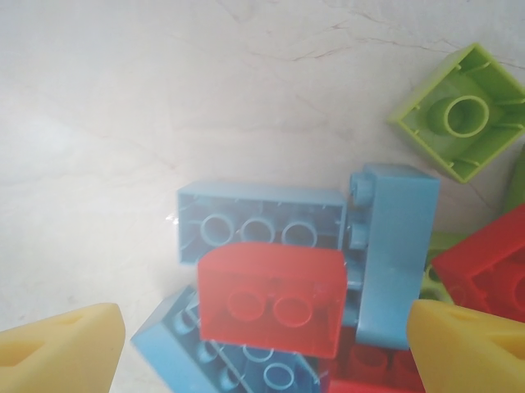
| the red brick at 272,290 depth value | 10.8 cm |
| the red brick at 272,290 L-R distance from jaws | 0.3 cm to the right |
